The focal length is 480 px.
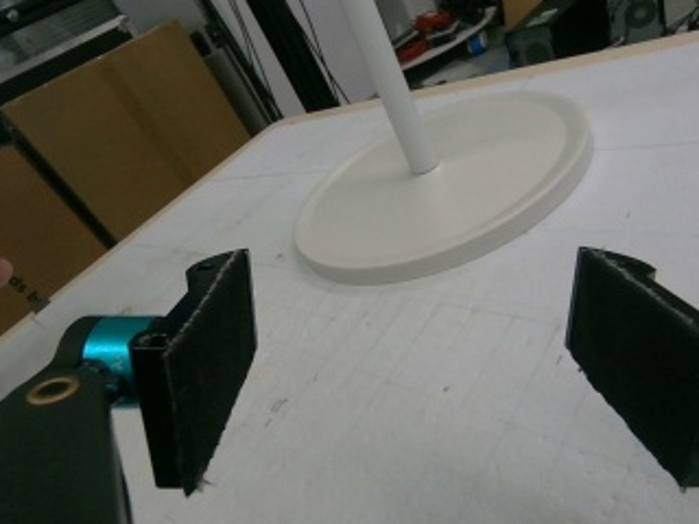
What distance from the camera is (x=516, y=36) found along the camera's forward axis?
59.36 inches

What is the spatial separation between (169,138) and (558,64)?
5.954 ft

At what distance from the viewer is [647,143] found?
0.252 metres

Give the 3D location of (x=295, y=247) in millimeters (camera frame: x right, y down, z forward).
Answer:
(-37, -10, 329)

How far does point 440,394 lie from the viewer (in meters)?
0.188

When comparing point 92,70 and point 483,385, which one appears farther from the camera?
point 92,70

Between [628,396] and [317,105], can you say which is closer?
[628,396]

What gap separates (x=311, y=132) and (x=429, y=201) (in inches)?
13.00

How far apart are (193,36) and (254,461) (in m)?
2.214

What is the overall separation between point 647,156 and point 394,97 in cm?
14.7

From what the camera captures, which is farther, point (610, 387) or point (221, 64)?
point (221, 64)

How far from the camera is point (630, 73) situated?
0.324 m

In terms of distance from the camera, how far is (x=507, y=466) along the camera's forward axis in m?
0.153

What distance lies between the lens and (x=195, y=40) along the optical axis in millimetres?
2053

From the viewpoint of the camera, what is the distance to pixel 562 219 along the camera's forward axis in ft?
0.776

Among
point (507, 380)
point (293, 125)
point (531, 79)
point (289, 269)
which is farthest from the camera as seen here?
point (293, 125)

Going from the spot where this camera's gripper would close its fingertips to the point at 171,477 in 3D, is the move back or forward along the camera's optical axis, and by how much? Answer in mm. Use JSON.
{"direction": "back", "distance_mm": 43}

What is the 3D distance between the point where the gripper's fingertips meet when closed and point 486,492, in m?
0.084

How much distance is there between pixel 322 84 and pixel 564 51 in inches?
30.28

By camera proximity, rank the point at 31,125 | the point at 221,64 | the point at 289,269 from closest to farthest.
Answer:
the point at 289,269 → the point at 31,125 → the point at 221,64

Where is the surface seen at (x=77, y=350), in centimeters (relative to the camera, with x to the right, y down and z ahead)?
(-4.1, 1.3, 7.2)

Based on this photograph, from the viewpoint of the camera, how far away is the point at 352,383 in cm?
21.6

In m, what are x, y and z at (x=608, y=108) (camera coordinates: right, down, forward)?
(0.167, -0.099, 0.299)

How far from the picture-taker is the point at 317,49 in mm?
1485

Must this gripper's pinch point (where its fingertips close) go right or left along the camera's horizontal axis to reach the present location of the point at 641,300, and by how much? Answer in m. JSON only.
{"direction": "right", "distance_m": 0.036}

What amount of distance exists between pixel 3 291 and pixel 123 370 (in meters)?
1.968

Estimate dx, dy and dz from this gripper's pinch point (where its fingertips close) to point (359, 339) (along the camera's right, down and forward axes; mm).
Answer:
(-7, 32, 126)
